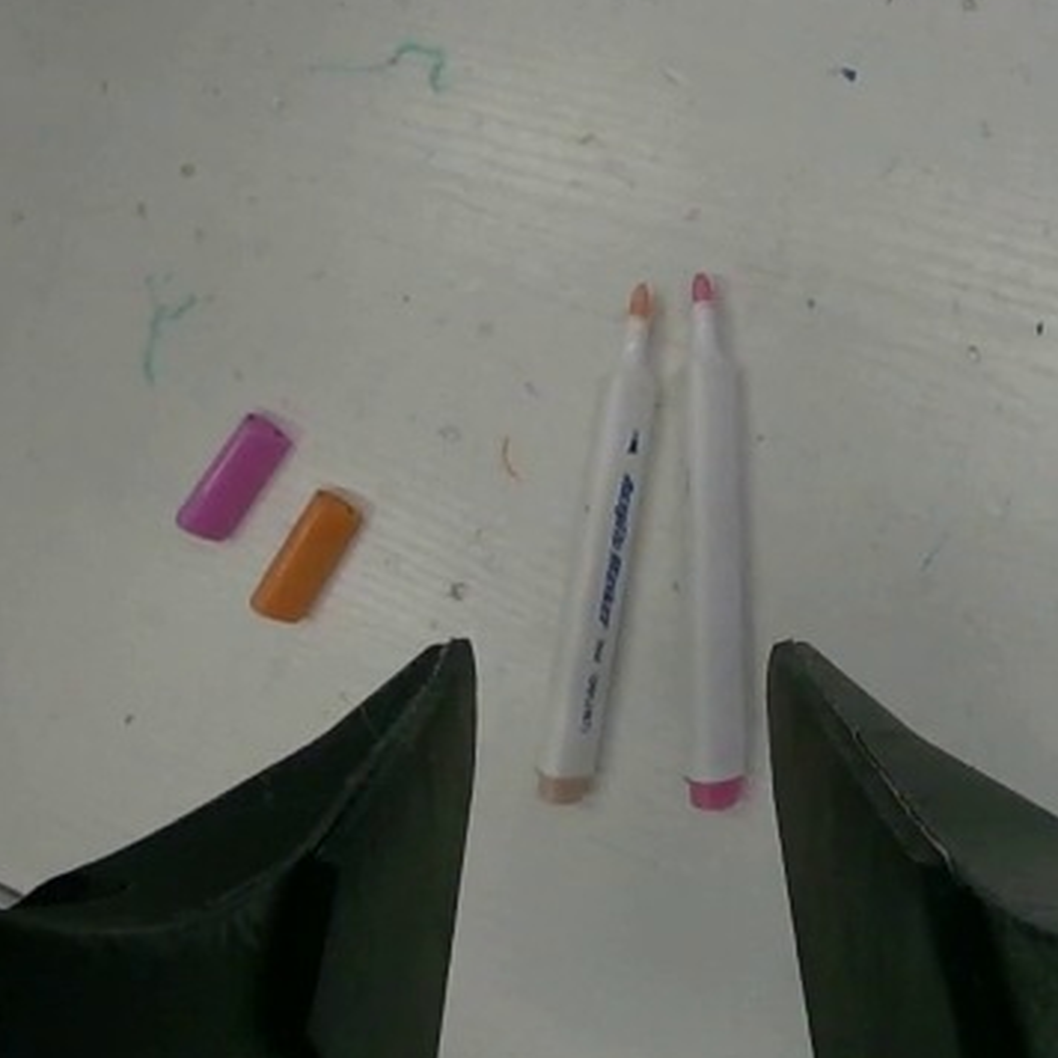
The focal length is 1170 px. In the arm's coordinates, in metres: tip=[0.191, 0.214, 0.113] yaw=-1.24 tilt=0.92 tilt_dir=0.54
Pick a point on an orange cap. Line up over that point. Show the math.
Orange cap: at (325, 530)
Going straight down, the gripper lands at: (754, 566)
Offset right in the image ≈ -0.097 m
Offset up in the image ≈ 0.007 m
Image right, in the arm's axes = (cos(yaw), sin(yaw)) = (cos(-1.24), sin(-1.24)) = (0.325, -0.946)
Image up, in the arm's axes = (-sin(yaw), cos(yaw)) = (0.946, 0.325)
Move = offset right × image right + offset up × image up = -0.097 × (0.325, -0.946) + 0.007 × (0.946, 0.325) = (-0.025, 0.094) m
Target = tip + move = (0.191, 0.214) + (-0.025, 0.094) = (0.166, 0.308) m
Distance to move = √((-0.025)² + 0.094²) = 0.097 m
Already lined up (within 0.02 m)? 0.097 ≥ 0.02, so no
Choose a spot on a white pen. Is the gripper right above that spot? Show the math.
White pen: at (616, 485)
Going straight down, the gripper lands at: (754, 566)
Offset right in the image ≈ -0.028 m
Offset up in the image ≈ 0.017 m
Image right, in the arm's axes = (cos(yaw), sin(yaw)) = (cos(-1.24), sin(-1.24)) = (0.325, -0.946)
Image up, in the arm's axes = (-sin(yaw), cos(yaw)) = (0.946, 0.325)
Move = offset right × image right + offset up × image up = -0.028 × (0.325, -0.946) + 0.017 × (0.946, 0.325) = (0.007, 0.032) m
Target = tip + move = (0.191, 0.214) + (0.007, 0.032) = (0.198, 0.246) m
Distance to move = √(0.007² + 0.032²) = 0.033 m
Lined up (within 0.02 m)? 0.033 ≥ 0.02, so no
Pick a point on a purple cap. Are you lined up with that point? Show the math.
Purple cap: at (260, 444)
Going straight down, the gripper lands at: (754, 566)
Offset right in the image ≈ -0.115 m
Offset up in the image ≈ 0.027 m
Image right, in the arm's axes = (cos(yaw), sin(yaw)) = (cos(-1.24), sin(-1.24)) = (0.325, -0.946)
Image up, in the arm's axes = (-sin(yaw), cos(yaw)) = (0.946, 0.325)
Move = offset right × image right + offset up × image up = -0.115 × (0.325, -0.946) + 0.027 × (0.946, 0.325) = (-0.012, 0.118) m
Target = tip + move = (0.191, 0.214) + (-0.012, 0.118) = (0.179, 0.332) m
Distance to move = √((-0.012)² + 0.118²) = 0.119 m
Lined up (within 0.02 m)? 0.119 ≥ 0.02, so no
